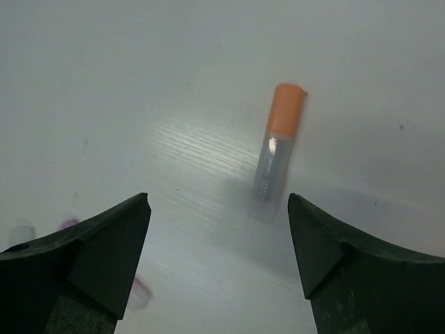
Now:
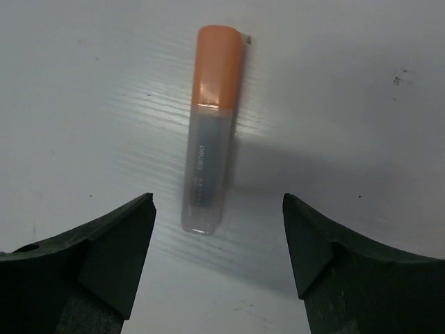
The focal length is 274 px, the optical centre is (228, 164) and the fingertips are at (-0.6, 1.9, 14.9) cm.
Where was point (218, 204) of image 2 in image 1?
[275, 201]
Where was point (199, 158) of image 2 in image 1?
[268, 166]
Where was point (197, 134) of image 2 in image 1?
[269, 150]
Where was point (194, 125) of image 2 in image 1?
[267, 144]
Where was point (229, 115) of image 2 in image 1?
[290, 140]
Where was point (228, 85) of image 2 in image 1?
[291, 120]
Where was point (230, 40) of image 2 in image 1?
[295, 92]
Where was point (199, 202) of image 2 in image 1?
[264, 197]
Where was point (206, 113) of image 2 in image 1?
[275, 136]
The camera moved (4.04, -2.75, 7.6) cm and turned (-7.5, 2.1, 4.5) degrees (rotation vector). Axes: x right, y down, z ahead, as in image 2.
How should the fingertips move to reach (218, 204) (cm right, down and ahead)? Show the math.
In image 1: (275, 201)
Lens distortion: small
Without the rotation = (275, 201) rotated by (7.5, -2.1, -4.5) degrees = (266, 161)
Disparity in x = 266 - 218 = 48 px
Pixels from centre = 266 - 228 = 38 px
Depth = (focal length * move right - pixels from centre * move ahead) / disparity = (274 * 4.04 - 38 * 7.6) / 48 = (1106.96 - 288.8) / 48 = 818.16 / 48 = 17.0 cm
Right of the camera = (x - centre x) * depth / focal length = (218 - 228) * 17.0 / 274 = -0.6 cm
Down from the camera = (y - centre y) * depth / focal length = (204 - 164) * 17.0 / 274 = 2.5 cm
From the fingertips = (right, down, depth) - fingertips = (-0.6, 2.5, 17.0) - (-0.6, 1.9, 14.9) = (0.0, 0.6, 2.1) cm
Between the fingers? no
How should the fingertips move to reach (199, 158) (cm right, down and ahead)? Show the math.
In image 1: (268, 166)
Lens distortion: small
Without the rotation = (268, 166) rotated by (7.5, -2.1, -4.5) degrees = (257, 127)
Disparity in x = 257 - 199 = 58 px
Pixels from centre = 257 - 228 = 29 px
Depth = (focal length * move right - pixels from centre * move ahead) / disparity = (274 * 4.04 - 29 * 7.6) / 58 = (1106.96 - 220.4) / 58 = 886.56 / 58 = 15.3 cm
Right of the camera = (x - centre x) * depth / focal length = (199 - 228) * 15.3 / 274 = -1.6 cm
Down from the camera = (y - centre y) * depth / focal length = (158 - 164) * 15.3 / 274 = -0.3 cm
From the fingertips = (right, down, depth) - fingertips = (-1.6, -0.3, 15.3) - (-0.6, 1.9, 14.9) = (-1.0, -2.2, 0.4) cm
Between the fingers? no
